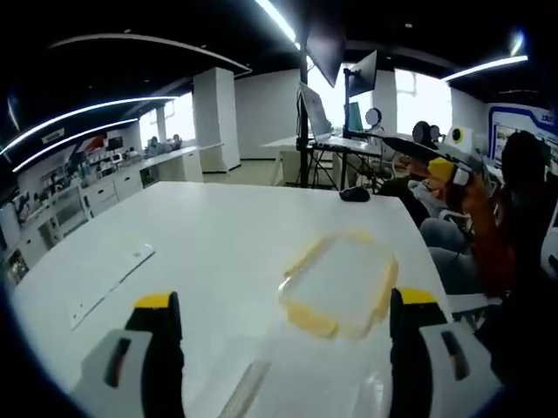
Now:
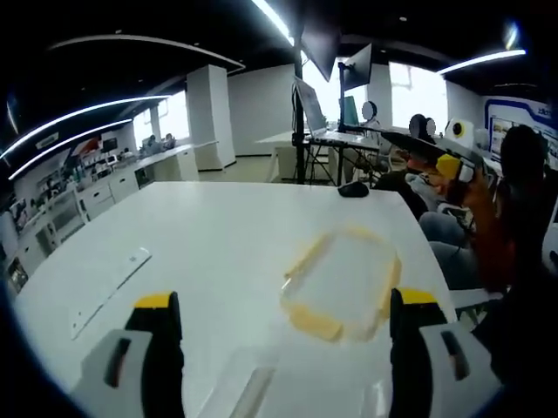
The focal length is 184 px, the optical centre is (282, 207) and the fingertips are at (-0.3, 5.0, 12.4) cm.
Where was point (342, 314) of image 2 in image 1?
[339, 314]
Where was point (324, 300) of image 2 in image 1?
[322, 299]
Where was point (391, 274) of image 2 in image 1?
[388, 277]
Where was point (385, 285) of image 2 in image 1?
[382, 286]
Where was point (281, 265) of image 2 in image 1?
[281, 264]
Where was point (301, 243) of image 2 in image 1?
[301, 245]
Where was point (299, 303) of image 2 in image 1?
[298, 301]
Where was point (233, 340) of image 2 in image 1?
[231, 334]
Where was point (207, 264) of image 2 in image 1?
[208, 262]
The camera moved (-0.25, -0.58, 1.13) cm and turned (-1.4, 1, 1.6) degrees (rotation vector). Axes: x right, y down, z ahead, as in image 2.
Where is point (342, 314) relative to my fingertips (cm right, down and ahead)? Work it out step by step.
In image 1: (339, 314)
Lens distortion: too large to triangulate
Depth ~ 20.0 cm
Right of the camera ~ 7.7 cm
Down from the camera ~ 13.9 cm
Offset = (right, down, depth) - fingertips = (7.7, 13.9, 20.0) - (-0.3, 5.0, 12.4) = (8.0, 8.9, 7.6) cm
Between the fingers? no
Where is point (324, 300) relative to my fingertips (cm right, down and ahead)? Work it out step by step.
In image 1: (322, 299)
Lens distortion: too large to triangulate
Depth ~ 22.4 cm
Right of the camera ~ 5.8 cm
Down from the camera ~ 12.8 cm
Offset = (right, down, depth) - fingertips = (5.8, 12.8, 22.4) - (-0.3, 5.0, 12.4) = (6.1, 7.8, 10.0) cm
Between the fingers? no
